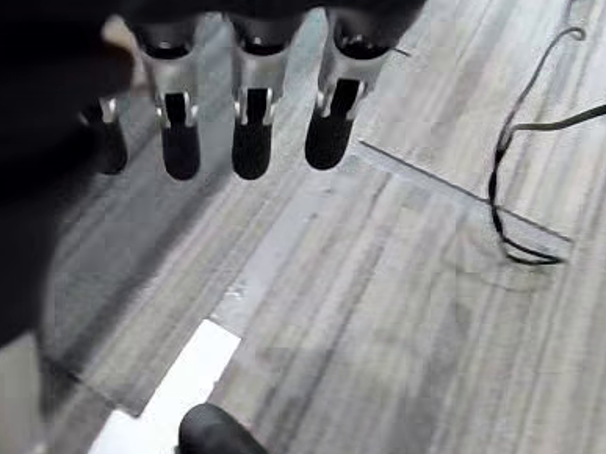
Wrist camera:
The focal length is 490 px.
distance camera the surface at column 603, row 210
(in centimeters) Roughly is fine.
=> It's 80 centimeters away.
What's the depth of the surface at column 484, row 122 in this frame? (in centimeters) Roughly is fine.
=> Estimated at 84 centimeters.
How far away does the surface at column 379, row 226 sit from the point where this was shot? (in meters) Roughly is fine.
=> About 0.72 meters from the camera.
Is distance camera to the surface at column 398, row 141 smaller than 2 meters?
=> Yes
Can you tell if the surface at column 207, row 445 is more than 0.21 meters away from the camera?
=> Yes
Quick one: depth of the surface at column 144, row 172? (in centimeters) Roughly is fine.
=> About 70 centimeters from the camera.
